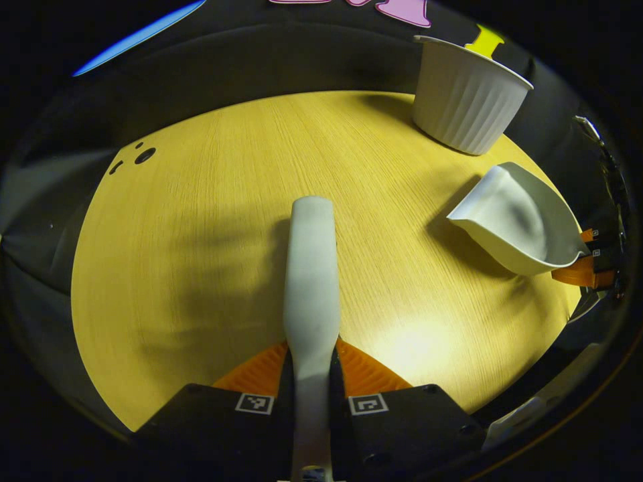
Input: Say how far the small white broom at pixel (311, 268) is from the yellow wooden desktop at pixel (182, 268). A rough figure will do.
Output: 14 centimetres.
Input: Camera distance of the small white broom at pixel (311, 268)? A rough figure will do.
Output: 13 centimetres.
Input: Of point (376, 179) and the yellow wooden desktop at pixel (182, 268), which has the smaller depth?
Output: The yellow wooden desktop at pixel (182, 268).
